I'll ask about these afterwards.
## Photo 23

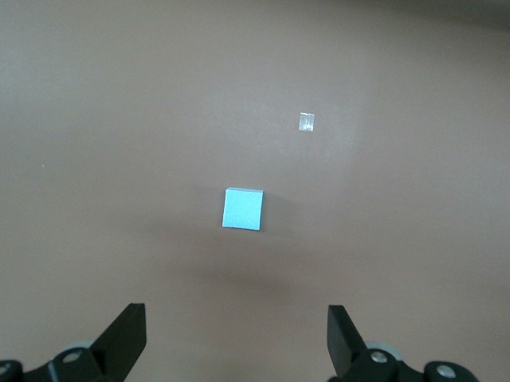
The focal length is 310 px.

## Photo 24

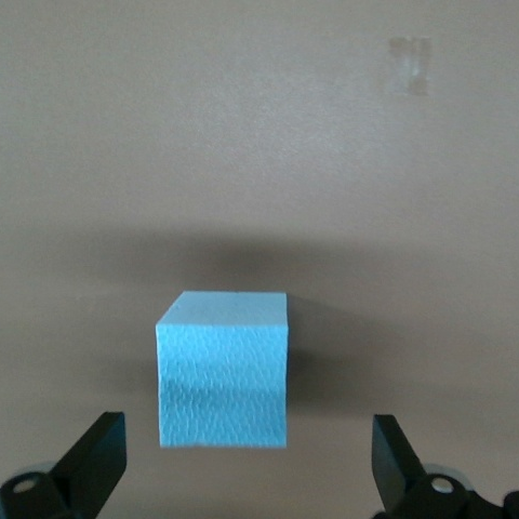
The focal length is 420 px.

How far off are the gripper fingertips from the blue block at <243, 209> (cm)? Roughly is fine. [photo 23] 33 cm.
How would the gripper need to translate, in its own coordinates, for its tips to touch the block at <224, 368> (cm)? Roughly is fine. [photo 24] 1 cm to the left, 2 cm up, 0 cm forward.
